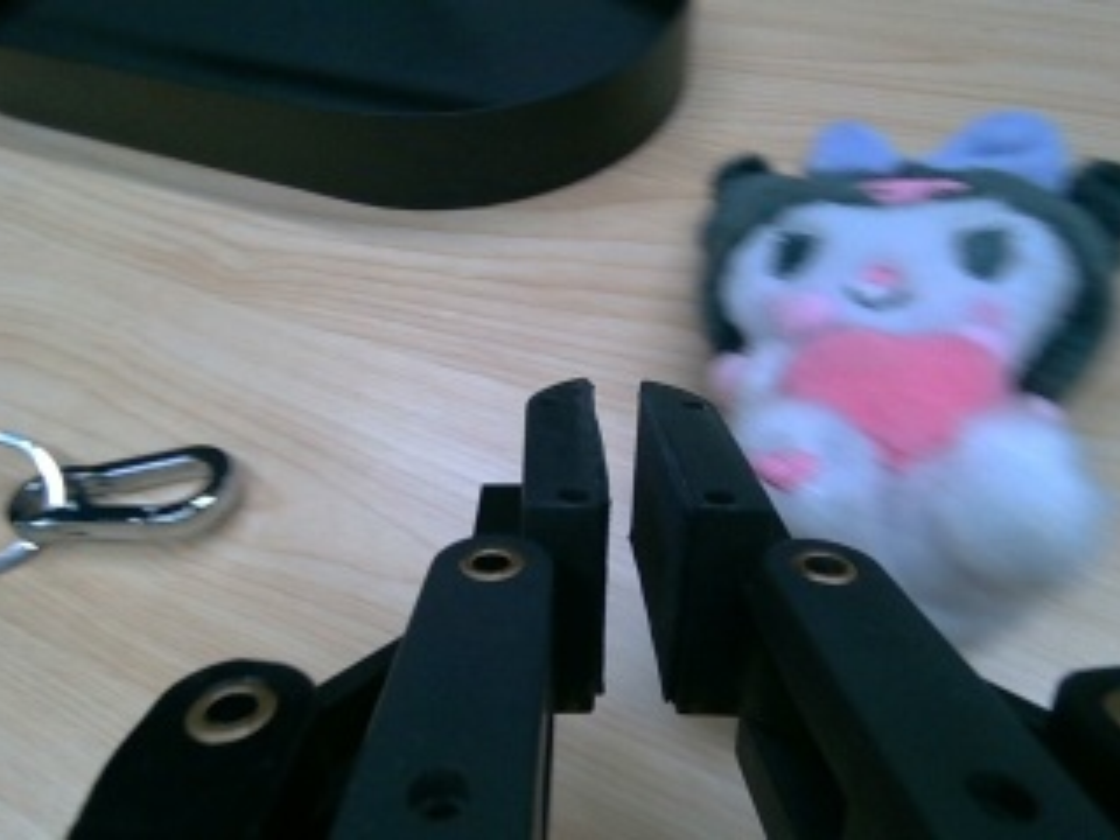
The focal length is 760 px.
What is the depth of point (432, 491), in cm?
16.2
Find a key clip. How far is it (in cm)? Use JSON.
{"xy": [54, 512], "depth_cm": 15.5}
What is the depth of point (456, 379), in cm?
18.1
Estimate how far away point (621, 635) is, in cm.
14.0
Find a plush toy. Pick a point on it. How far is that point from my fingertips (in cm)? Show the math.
Where the fingertips would meet: at (611, 464), depth ≈ 11.2 cm
Plush toy: at (911, 278), depth ≈ 13.6 cm
Ahead = object depth - fingertip depth = 13.6 - 11.2 = 2.4 cm
Right of the fingertips ≈ 5.6 cm
Down from the fingertips ≈ -3.2 cm
Total distance = sqrt(ahead^2 + right^2 + down^2) = sqrt(2.4^2 + 5.6^2 + (-3.2)^2) = 6.9 cm
